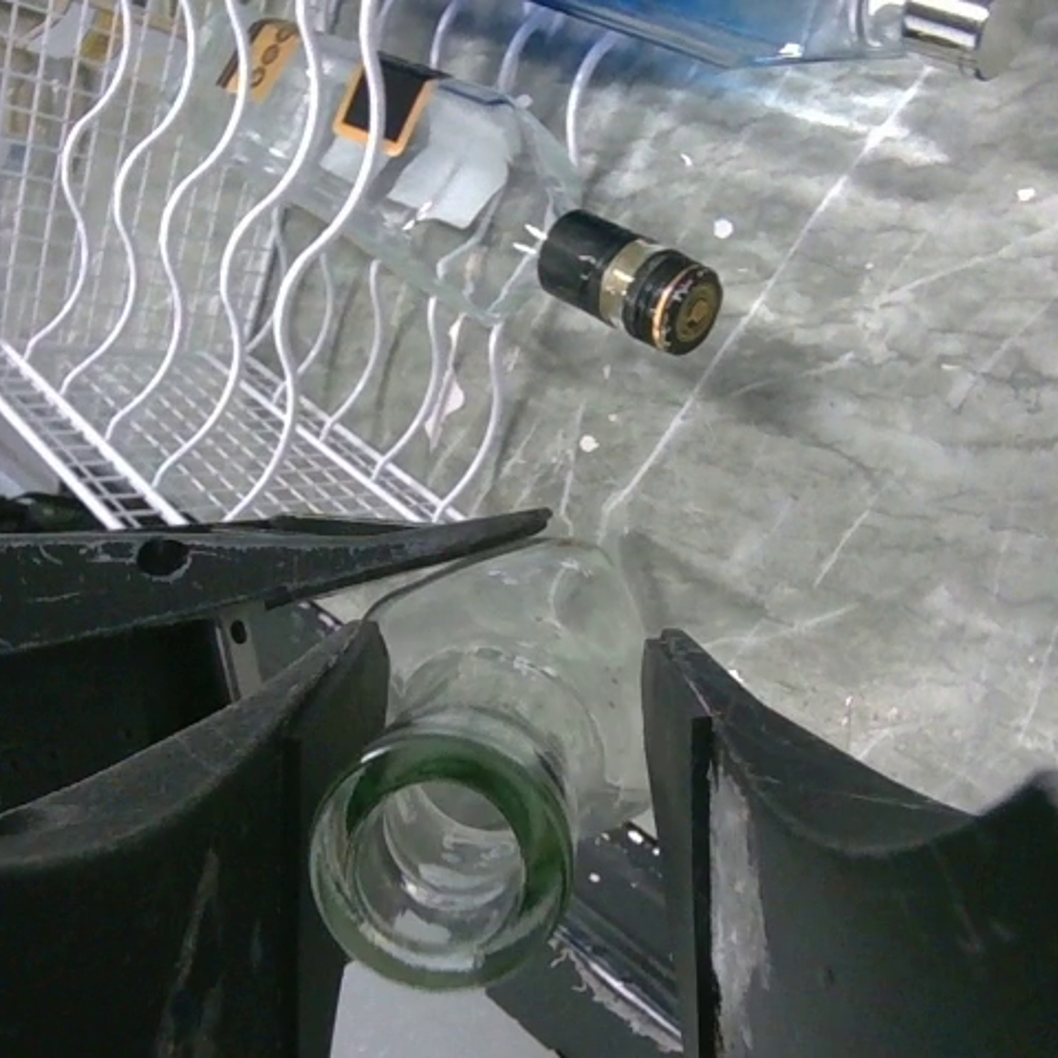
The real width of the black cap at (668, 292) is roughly 3cm.
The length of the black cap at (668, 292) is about 6cm.
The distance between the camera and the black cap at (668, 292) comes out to 28cm.
